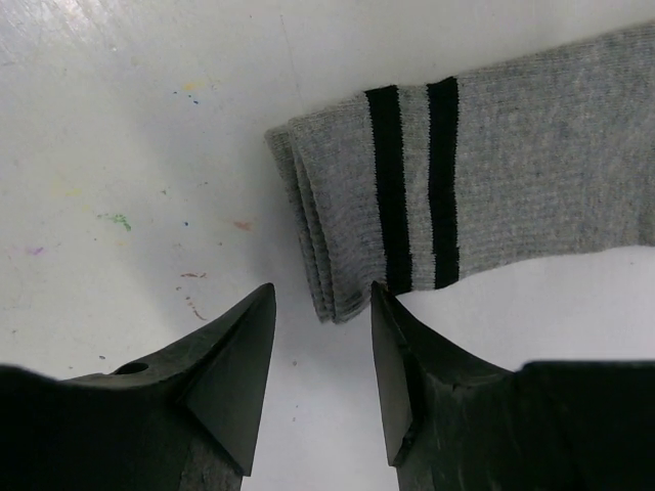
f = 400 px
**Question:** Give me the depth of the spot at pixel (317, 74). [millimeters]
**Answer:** 119

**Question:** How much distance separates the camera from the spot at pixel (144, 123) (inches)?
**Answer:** 5

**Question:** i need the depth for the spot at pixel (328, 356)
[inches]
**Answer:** 7

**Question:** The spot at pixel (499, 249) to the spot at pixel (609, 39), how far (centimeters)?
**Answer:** 8

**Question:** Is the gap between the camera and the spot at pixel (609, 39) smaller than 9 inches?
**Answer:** Yes

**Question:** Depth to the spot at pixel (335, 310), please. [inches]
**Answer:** 6

